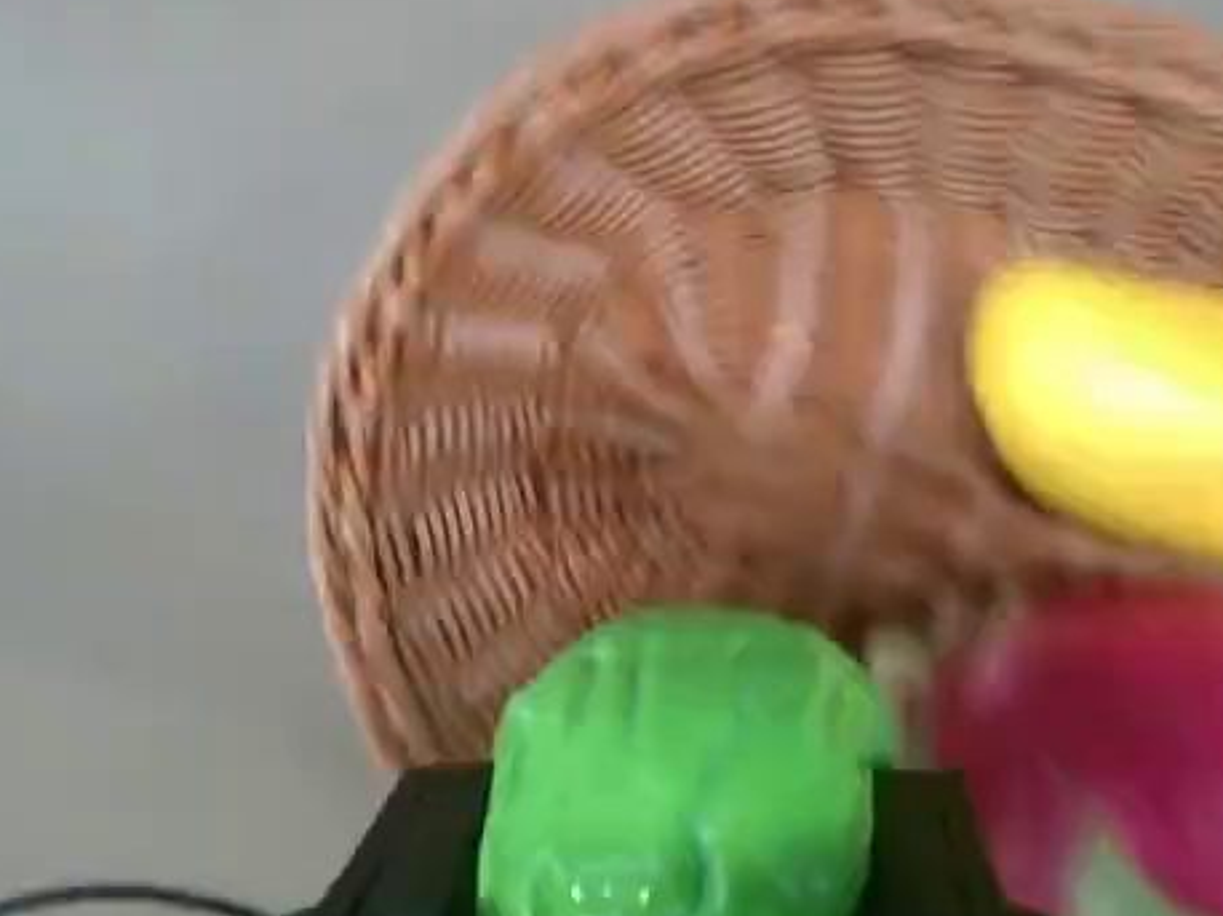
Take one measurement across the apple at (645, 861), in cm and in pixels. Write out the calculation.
Physical size ≈ 4.4 cm
Opposite edges: (479, 855), (868, 871)
Apparent size = √((868 - 479)² + (871 - 855)²) = 389 px
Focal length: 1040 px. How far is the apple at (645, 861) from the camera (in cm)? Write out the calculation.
Depth = focal length · physical size / apparent size = 1040 · 4.4 / 389 = 11.8 cm
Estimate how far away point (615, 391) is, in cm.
28.7
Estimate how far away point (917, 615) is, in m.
0.286
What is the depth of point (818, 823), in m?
0.115
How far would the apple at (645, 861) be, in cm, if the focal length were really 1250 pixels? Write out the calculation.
Depth = focal length · physical size / apparent size = 1250 · 4.4 / 389 = 14.1 cm
